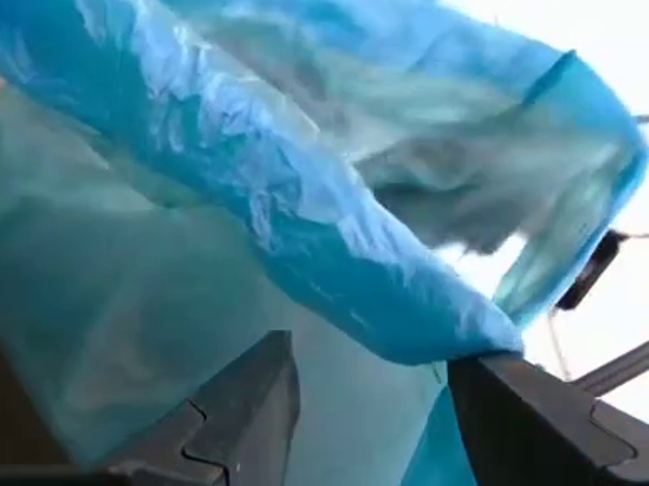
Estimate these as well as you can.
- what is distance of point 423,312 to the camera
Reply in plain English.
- I'd estimate 9.8 cm.
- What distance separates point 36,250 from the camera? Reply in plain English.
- It's 13.9 cm away.
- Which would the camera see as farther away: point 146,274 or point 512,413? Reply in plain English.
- My answer is point 146,274.
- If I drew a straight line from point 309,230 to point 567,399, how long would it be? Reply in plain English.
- 5.2 cm or so.
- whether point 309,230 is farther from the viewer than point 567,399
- Yes
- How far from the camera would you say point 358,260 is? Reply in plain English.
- Point 358,260 sits about 10.0 cm away.
